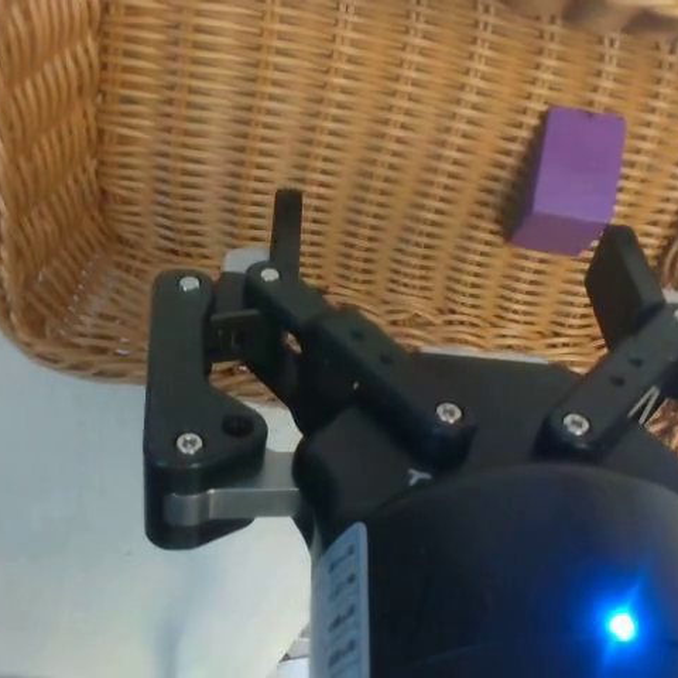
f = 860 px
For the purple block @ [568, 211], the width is 0.033 m.
